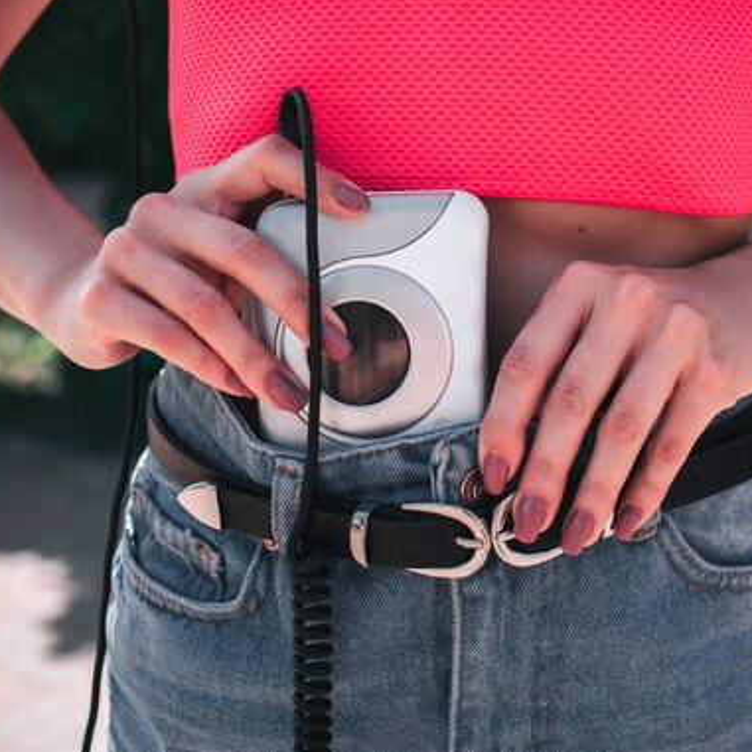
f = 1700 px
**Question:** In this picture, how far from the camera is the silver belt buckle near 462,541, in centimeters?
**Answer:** I'd say 73.7 cm.

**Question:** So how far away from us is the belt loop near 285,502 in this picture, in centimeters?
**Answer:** Approximately 75.4 cm.

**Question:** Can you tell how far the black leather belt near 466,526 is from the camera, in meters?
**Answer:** Around 0.736 m.

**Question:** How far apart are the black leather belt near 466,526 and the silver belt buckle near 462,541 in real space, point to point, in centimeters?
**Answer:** It's about 0.7 cm.

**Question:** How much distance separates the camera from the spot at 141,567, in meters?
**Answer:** It's about 0.833 m away.

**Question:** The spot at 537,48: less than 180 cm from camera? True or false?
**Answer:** True.

